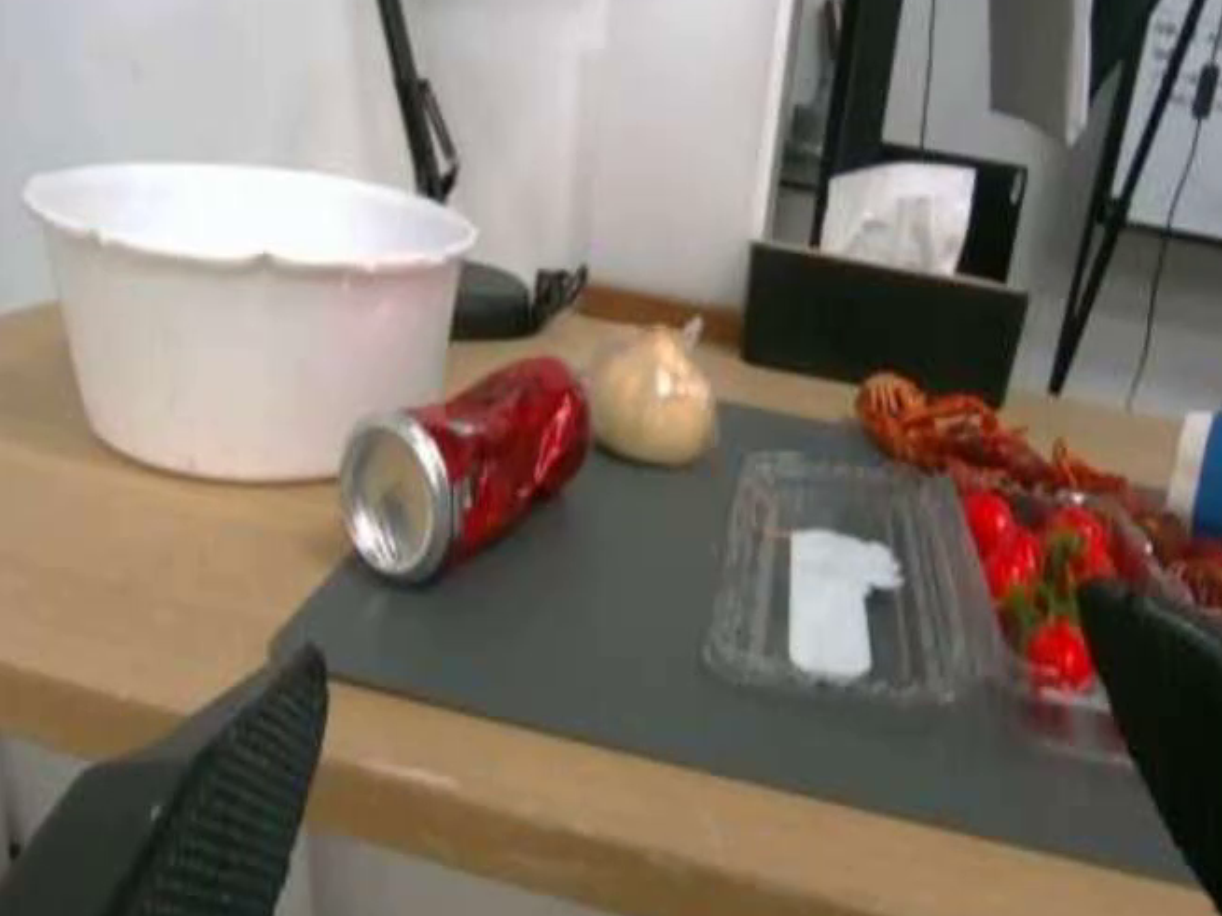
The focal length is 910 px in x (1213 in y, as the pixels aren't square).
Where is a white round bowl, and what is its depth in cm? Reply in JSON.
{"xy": [250, 312], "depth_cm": 41.4}
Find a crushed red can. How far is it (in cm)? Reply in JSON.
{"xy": [444, 474], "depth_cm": 37.0}
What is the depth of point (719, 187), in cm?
82.1
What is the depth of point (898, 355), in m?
0.77
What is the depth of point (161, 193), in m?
0.55
